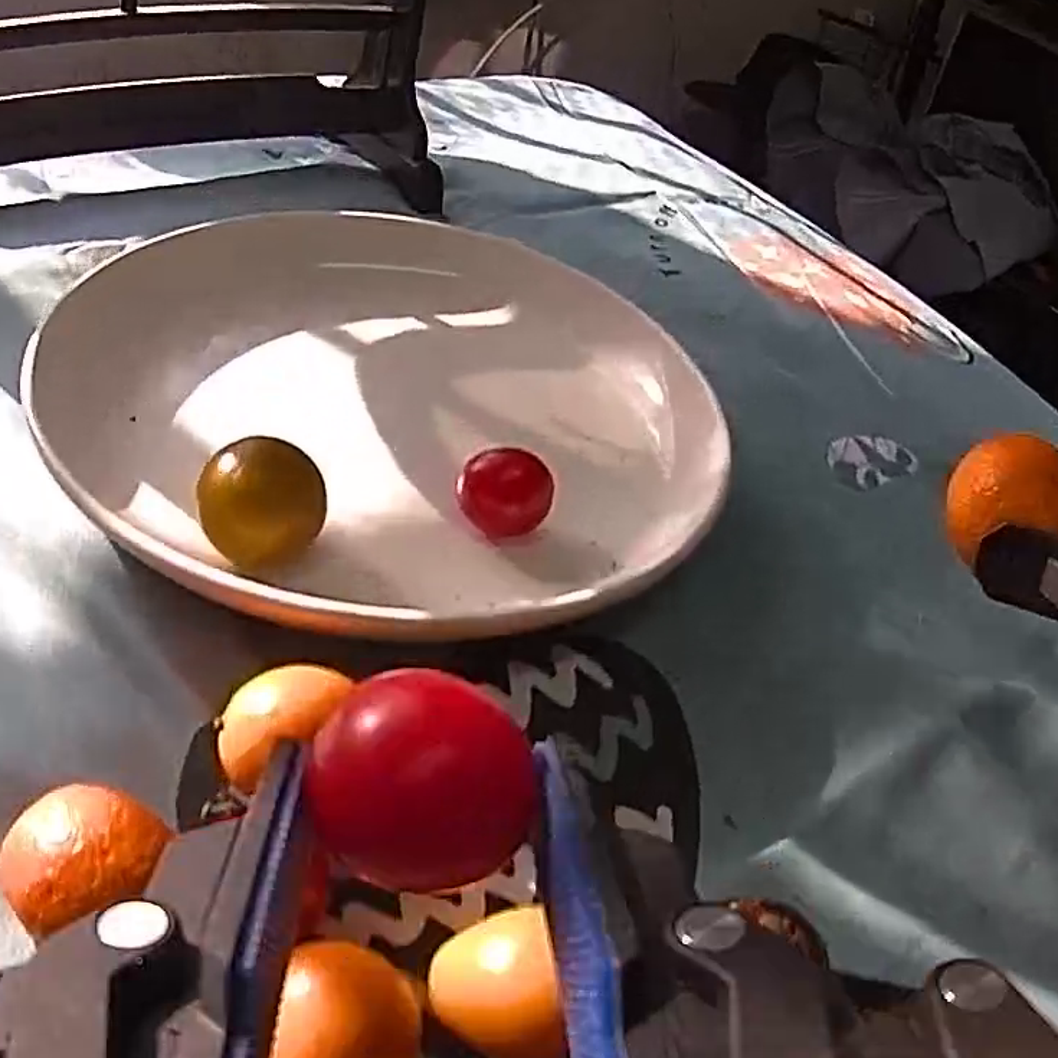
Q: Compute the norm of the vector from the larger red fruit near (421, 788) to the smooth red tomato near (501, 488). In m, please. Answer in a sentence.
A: Taking depth into account, the larger red fruit near (421, 788) and the smooth red tomato near (501, 488) are 0.179 m apart.
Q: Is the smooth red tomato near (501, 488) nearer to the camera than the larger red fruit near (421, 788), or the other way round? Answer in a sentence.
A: For the larger red fruit near (421, 788) versus the smooth red tomato near (501, 488), closer to the camera is the larger red fruit.
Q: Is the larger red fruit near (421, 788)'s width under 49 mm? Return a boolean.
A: true
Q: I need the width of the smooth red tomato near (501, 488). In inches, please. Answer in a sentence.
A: The real-world width of the smooth red tomato near (501, 488) is close to 1.2 in.
